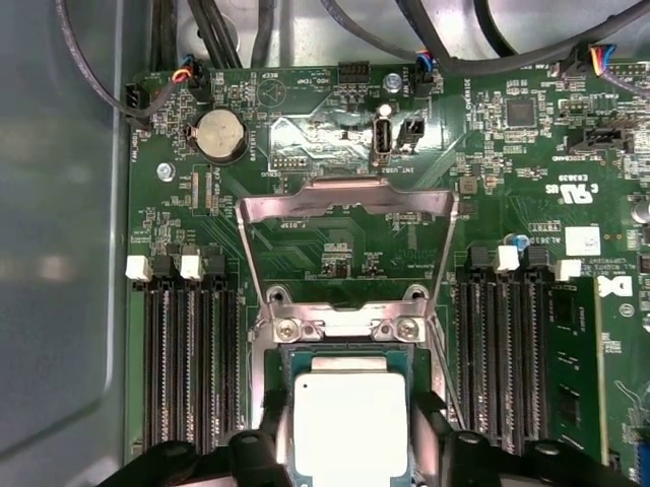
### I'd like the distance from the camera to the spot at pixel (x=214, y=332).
~6.3 in.

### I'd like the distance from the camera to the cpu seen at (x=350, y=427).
~5.8 in.

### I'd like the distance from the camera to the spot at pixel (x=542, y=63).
~6.4 in.

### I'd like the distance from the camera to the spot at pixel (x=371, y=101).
~6.5 in.

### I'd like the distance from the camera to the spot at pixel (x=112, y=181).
~6.3 in.

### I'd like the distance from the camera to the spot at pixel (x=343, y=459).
~5.8 in.

